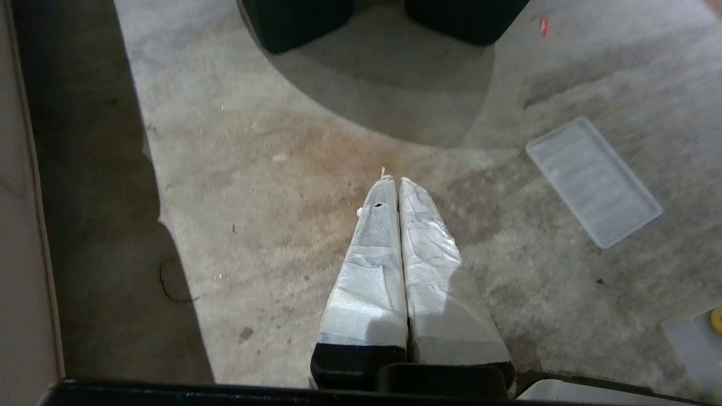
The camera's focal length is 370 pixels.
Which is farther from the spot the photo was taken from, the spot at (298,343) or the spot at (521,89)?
the spot at (521,89)
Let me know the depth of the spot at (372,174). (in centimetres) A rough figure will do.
around 75 cm
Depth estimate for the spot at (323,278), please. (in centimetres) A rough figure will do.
around 68 cm
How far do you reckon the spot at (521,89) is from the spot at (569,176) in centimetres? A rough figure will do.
around 24 cm
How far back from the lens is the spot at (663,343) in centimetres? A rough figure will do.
around 69 cm
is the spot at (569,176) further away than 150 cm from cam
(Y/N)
N
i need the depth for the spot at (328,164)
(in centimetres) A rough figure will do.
around 76 cm
